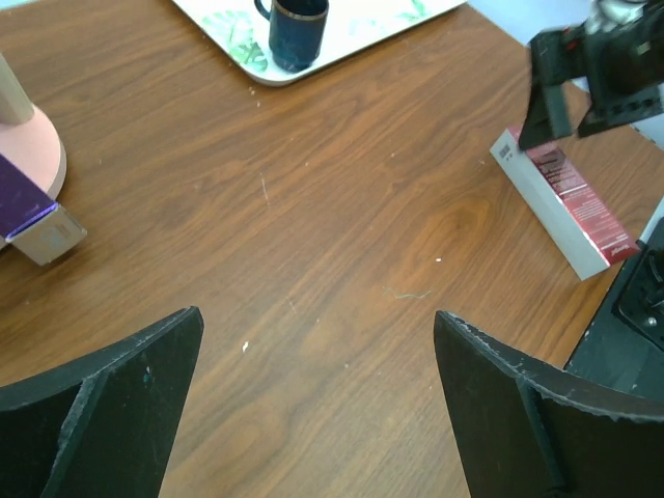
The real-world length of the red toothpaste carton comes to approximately eight inches.
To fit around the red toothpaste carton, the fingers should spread three inches.
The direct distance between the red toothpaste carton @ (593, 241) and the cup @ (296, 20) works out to sixteen inches.
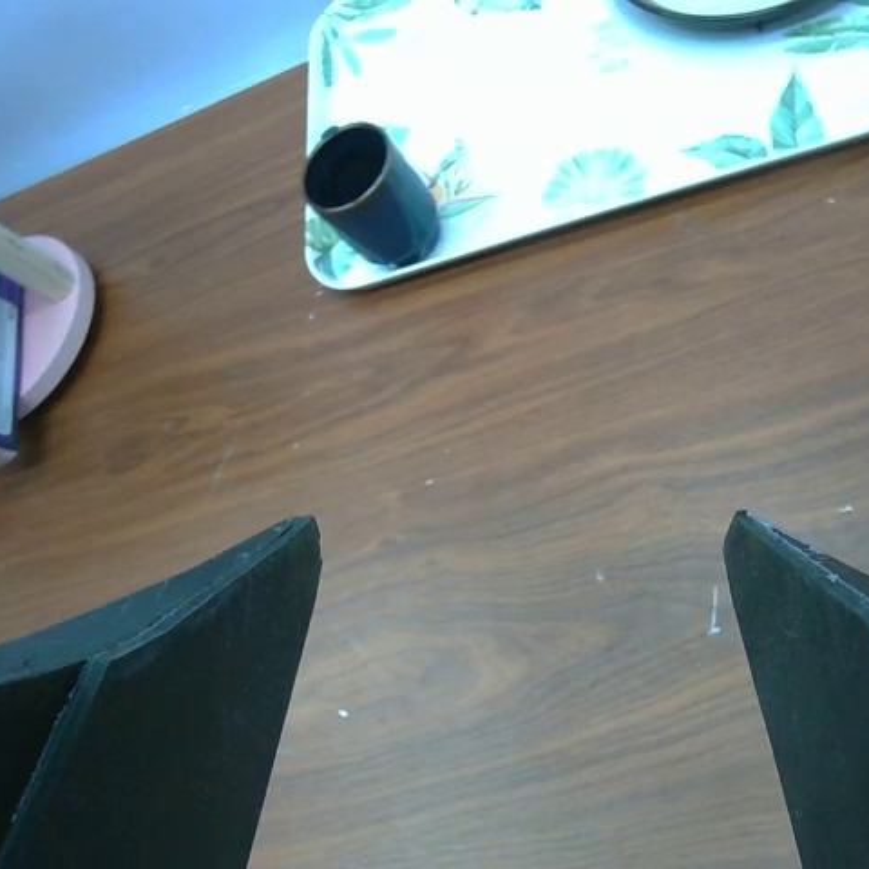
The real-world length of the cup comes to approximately four inches.
